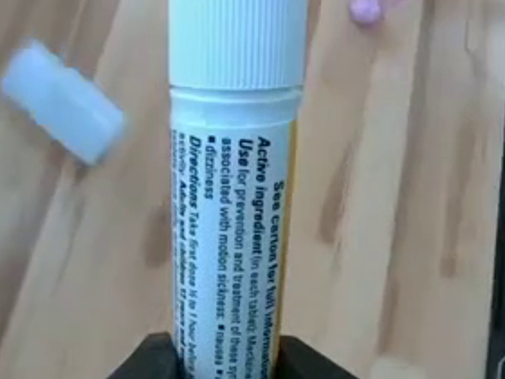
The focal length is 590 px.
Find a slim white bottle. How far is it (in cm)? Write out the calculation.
Location: (228, 204)
Endpoints: (172, 214), (287, 214)
Apparent span = 287 - 172 = 115 px
Real span ≈ 1.7 cm
Depth = focal length * real span / apparent span = 590 * 1.7 / 115 = 8.7 cm
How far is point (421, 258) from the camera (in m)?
0.40
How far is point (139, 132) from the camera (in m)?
0.34
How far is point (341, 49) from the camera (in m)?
0.41
